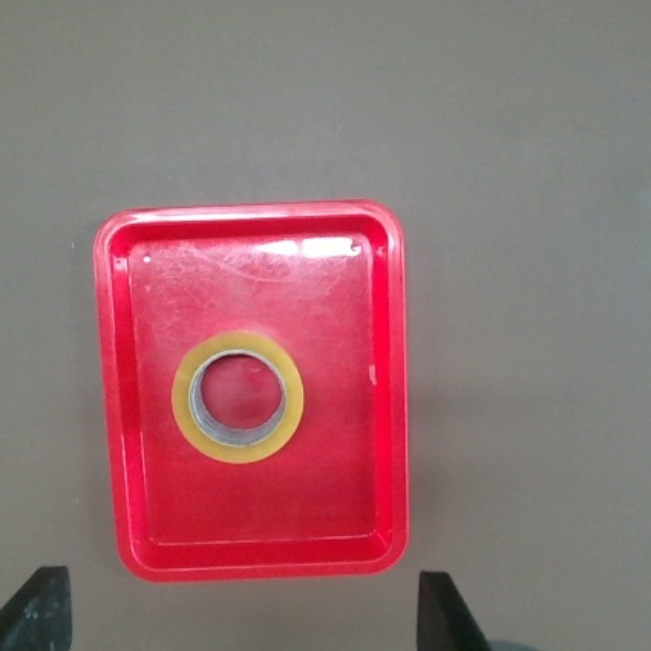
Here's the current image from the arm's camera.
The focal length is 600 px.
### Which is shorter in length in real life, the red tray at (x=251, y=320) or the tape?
the tape

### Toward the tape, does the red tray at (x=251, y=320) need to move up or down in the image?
down

